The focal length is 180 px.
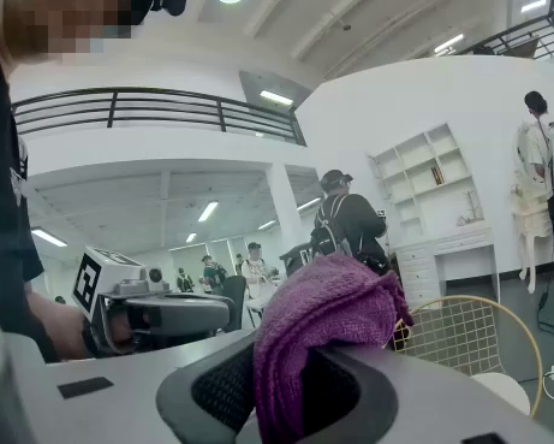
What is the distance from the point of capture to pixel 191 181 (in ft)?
10.010

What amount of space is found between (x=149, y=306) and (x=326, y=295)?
0.157m

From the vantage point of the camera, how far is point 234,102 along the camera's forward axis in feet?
9.165

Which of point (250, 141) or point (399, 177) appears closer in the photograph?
point (399, 177)

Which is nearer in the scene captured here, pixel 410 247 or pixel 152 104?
pixel 410 247

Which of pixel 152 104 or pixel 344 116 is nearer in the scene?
pixel 152 104

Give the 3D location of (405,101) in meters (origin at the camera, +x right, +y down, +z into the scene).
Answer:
(1.631, -1.601, 1.865)

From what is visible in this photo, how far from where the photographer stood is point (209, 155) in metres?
2.165

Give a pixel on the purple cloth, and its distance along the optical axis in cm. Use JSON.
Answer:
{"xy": [316, 325], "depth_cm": 6.9}

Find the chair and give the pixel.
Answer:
(474, 330)

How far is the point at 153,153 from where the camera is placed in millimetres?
1780

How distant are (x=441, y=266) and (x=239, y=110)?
12.234 feet

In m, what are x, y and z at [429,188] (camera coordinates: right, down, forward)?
(1.779, -0.437, 1.763)

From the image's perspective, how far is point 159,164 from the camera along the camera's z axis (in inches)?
75.26

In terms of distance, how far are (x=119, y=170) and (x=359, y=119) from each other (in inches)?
126.61

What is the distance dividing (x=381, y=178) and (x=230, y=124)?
7.607 ft

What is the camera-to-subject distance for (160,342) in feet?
0.436

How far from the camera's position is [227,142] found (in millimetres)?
2330

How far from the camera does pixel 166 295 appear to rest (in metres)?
0.191
